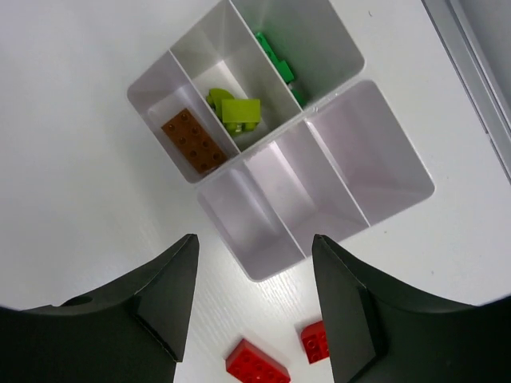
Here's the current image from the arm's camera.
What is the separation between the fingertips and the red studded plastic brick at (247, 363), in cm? 22.9 centimetres
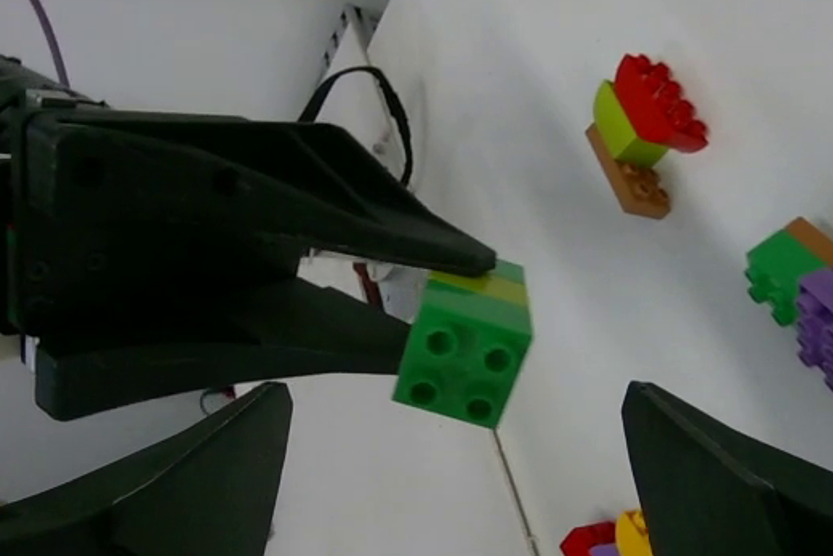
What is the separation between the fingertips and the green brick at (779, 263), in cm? 18.3 centimetres
